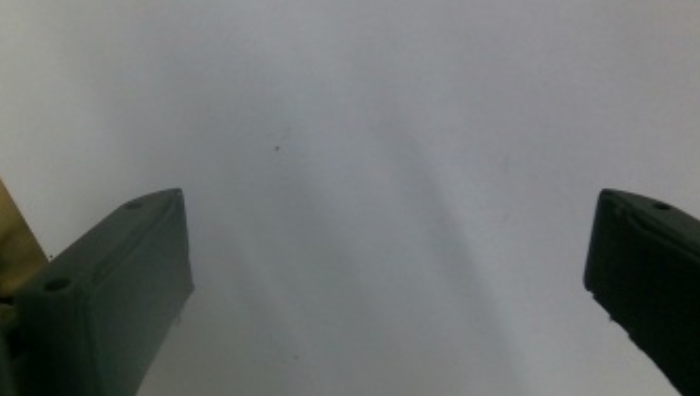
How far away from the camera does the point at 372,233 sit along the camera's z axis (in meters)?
0.18

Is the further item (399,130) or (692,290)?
(399,130)

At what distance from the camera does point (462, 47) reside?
0.550 feet

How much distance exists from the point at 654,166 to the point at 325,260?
137mm

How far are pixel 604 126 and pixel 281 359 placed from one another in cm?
16.2

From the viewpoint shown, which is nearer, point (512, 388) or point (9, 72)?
point (9, 72)

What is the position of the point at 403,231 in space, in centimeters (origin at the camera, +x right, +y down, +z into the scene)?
(2.1, 1.3, 18.5)

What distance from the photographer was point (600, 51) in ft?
0.56

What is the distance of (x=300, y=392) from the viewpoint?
20.1 cm

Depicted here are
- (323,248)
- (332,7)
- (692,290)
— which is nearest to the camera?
(692,290)

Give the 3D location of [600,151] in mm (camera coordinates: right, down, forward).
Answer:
(99, -18, 179)

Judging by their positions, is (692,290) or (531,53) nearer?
(692,290)

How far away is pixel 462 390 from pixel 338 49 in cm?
15.4

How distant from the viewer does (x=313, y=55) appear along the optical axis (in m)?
0.17

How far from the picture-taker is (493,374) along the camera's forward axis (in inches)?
7.94

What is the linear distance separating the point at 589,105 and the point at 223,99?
5.53 inches

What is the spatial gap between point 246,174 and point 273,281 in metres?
0.05

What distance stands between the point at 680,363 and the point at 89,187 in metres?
0.19

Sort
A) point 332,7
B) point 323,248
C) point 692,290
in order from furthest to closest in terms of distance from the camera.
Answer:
point 323,248, point 332,7, point 692,290

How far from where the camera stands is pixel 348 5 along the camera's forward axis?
0.16 metres

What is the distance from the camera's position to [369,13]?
0.16 metres

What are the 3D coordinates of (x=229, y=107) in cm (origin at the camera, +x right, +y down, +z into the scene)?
(-4.6, -3.4, 17.1)

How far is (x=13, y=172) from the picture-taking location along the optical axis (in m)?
0.17
